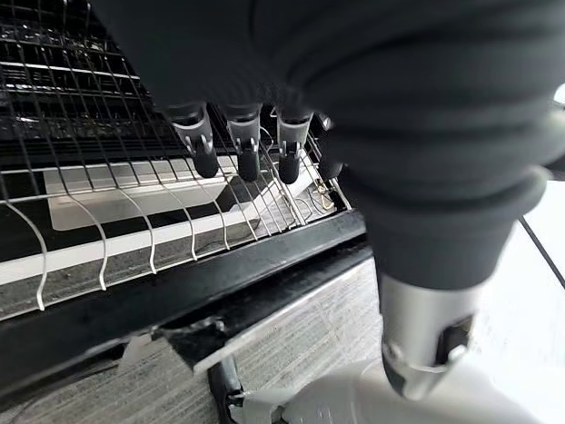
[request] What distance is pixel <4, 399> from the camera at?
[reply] 3.7 in.
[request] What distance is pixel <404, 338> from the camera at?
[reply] 3.2 in.
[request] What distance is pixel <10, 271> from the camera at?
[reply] 19.4 in.
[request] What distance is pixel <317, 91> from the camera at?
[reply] 2.4 in.
